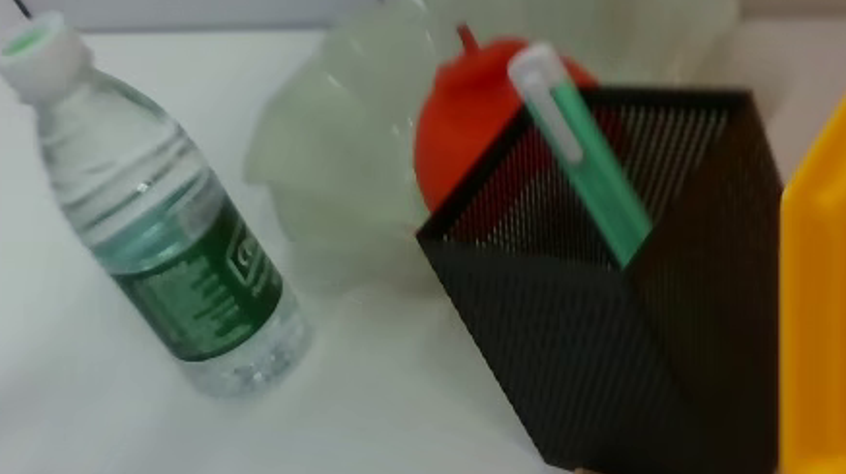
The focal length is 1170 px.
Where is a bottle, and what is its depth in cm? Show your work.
Position in the image: (177, 250)
Edge pixels: (19, 35), (278, 380)
Apparent size = √((278 - 19)² + (380 - 35)²) = 431 px
True size ≈ 17.8 cm
Depth = focal length · true size / apparent size = 1170 · 17.8 / 431 = 48.3 cm
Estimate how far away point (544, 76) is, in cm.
35.6
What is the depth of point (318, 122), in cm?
56.7
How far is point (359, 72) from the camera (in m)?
0.586
